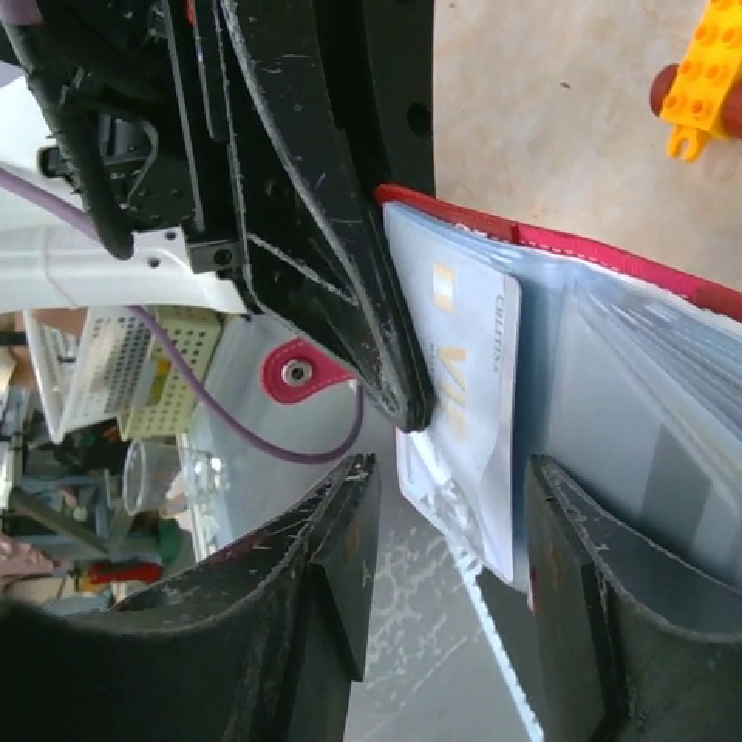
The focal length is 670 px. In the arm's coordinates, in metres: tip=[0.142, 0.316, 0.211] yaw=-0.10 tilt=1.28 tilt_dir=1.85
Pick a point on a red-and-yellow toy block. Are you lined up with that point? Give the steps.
Red-and-yellow toy block: at (718, 96)
Spot straight below the gripper: (491, 471)
Gap right in the picture: about -0.014 m, after correcting for the viewing angle (in raw pixels, the point is right of the landing spot)
Gap up in the picture: about 0.178 m
Picture right, in the arm's axes = (cos(yaw), sin(yaw)) = (cos(-0.10), sin(-0.10)) = (0.995, -0.100)
Picture up, in the arm's axes = (-sin(yaw), cos(yaw)) = (0.100, 0.995)
Move = gap right * picture right + gap up * picture up = -0.014 * (0.995, -0.100) + 0.178 * (0.100, 0.995) = (0.004, 0.179) m
New position = tip + move = (0.142, 0.316) + (0.004, 0.179) = (0.146, 0.495) m
Length of the move = sqrt(0.004^2 + 0.179^2) = 0.179 m
Lined up (within 0.02 m)? 0.179 >= 0.02, so no
